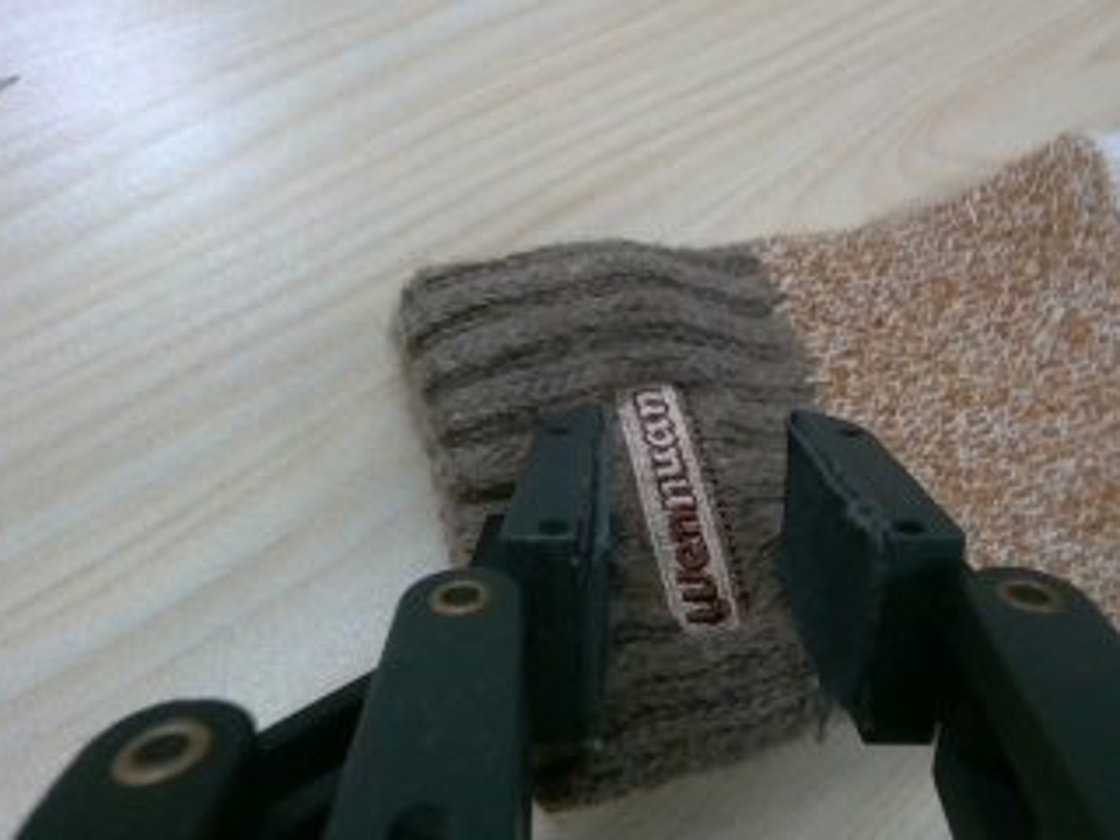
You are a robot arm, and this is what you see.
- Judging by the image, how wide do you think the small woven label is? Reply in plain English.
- In reality, the small woven label is 11 millimeters wide.
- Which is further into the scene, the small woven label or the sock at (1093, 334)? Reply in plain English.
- Checking the small woven label against the sock at (1093, 334), the farther from the camera turns out to be the sock.
